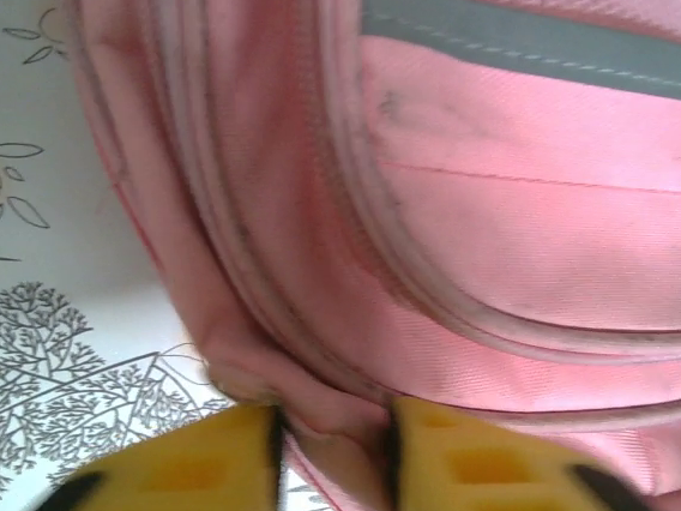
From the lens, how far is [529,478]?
63 millimetres

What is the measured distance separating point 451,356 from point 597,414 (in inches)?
1.99

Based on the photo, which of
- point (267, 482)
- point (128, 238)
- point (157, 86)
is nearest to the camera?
point (267, 482)

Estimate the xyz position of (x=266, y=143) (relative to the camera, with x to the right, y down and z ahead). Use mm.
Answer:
(-16, -24, 98)

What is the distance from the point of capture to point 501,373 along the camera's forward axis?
4.56 inches

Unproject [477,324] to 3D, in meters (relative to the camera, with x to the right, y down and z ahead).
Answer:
(0.032, 0.016, 0.111)

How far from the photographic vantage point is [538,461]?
6.6cm

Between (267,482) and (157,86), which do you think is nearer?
(267,482)

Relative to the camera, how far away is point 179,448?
70 millimetres

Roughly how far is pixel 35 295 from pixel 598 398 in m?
0.148

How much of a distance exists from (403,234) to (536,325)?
41mm

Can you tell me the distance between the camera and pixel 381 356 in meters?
0.107

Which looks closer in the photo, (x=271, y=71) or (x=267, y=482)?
(x=267, y=482)

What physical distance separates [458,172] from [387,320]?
3.8 centimetres

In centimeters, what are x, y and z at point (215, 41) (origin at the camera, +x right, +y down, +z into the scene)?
(-2.6, -4.4, 9.3)

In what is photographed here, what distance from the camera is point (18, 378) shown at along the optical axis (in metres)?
0.114

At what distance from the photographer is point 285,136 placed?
9.9cm

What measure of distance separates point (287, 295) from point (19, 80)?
0.261 feet

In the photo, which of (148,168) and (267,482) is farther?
(148,168)

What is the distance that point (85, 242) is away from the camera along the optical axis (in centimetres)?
11.4

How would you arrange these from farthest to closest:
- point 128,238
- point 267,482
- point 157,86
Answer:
point 128,238 > point 157,86 > point 267,482

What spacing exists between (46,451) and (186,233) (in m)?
0.074

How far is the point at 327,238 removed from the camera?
4.09 inches
